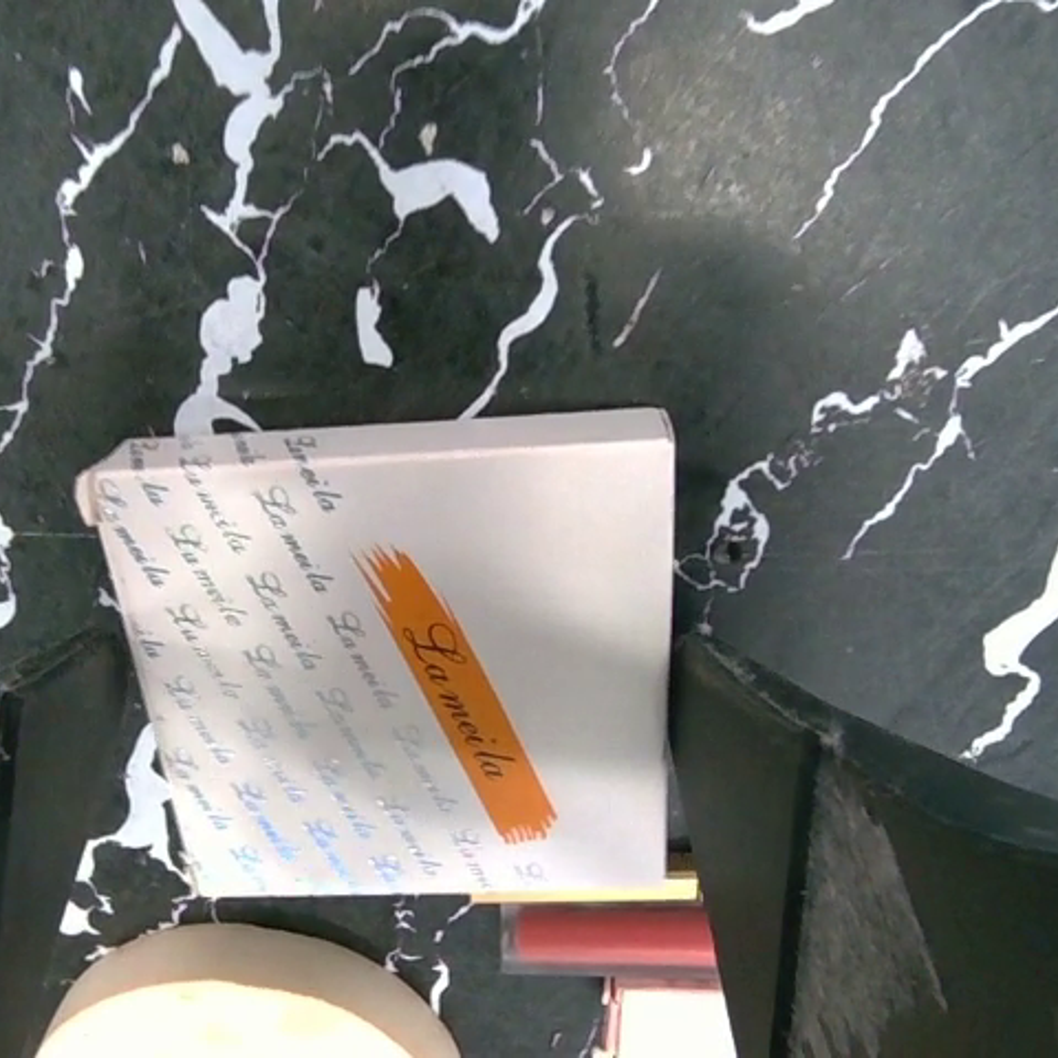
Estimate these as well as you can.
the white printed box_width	0.077 m
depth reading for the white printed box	0.133 m
